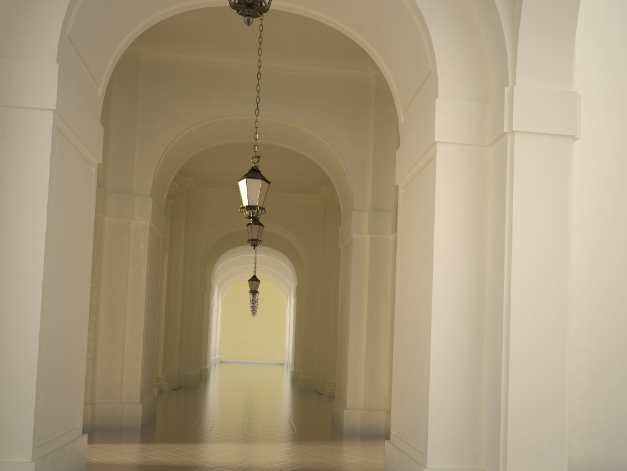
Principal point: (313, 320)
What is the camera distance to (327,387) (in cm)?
1651

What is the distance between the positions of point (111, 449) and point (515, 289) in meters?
5.65

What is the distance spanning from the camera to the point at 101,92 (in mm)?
6193

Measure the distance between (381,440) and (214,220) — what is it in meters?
11.3

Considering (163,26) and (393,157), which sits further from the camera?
(393,157)

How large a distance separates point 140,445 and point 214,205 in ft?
38.4

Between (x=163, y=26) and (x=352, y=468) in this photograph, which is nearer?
(x=352, y=468)

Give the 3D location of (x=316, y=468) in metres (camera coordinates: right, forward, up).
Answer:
(0.03, 6.72, -1.85)

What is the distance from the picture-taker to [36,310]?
15.7 ft

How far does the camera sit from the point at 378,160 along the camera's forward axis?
31.9ft

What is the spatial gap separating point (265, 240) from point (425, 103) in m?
17.3

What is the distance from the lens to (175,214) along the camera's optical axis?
1680 centimetres

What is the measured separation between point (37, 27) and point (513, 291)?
495 cm

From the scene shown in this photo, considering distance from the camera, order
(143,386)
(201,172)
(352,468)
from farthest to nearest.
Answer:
(201,172)
(143,386)
(352,468)

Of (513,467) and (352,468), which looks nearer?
(513,467)

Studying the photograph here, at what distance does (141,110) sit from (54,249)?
533cm

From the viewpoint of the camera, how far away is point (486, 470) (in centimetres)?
509

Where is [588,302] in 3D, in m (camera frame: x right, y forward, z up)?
(3.52, 6.86, 0.24)

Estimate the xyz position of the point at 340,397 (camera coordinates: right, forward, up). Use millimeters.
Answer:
(523, 10530, -1488)

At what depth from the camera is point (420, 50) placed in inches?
220

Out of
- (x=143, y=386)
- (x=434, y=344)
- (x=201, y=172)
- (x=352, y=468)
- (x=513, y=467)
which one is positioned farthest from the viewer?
(x=201, y=172)

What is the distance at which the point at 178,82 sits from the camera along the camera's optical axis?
9490mm

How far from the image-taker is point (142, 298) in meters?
9.27
